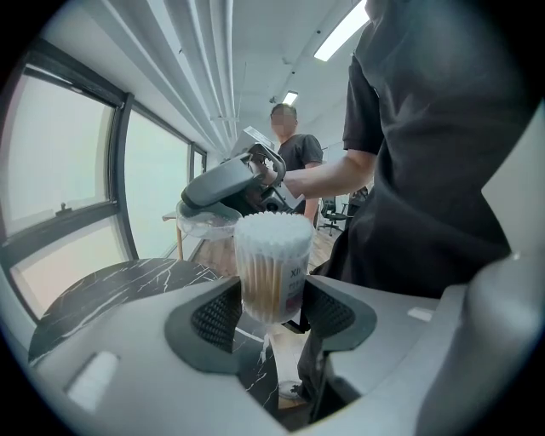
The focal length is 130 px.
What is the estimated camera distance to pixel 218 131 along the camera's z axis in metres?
2.13

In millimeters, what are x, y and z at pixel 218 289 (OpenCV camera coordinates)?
(-36, 52, 76)

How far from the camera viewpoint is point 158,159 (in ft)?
3.82

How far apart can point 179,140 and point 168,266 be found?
206.6cm

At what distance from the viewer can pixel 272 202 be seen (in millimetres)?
183

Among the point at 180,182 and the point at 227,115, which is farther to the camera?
the point at 180,182

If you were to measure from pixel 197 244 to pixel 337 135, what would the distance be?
12.457ft

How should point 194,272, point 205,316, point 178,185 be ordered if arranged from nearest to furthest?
1. point 205,316
2. point 194,272
3. point 178,185

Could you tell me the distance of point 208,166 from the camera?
305.5 centimetres

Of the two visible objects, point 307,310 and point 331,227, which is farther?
point 331,227

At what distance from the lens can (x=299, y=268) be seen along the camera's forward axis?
0.281ft

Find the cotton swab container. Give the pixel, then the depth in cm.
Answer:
(271, 265), 8.0 cm

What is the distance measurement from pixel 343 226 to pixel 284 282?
3242mm

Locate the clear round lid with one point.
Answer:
[206, 226]

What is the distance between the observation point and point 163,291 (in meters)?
0.31

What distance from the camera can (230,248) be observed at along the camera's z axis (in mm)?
2005

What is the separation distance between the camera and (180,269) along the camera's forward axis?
1.431ft

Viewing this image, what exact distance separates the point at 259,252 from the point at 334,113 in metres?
3.97

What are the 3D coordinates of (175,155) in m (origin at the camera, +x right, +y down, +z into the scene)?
(-1.444, -0.882, 1.562)
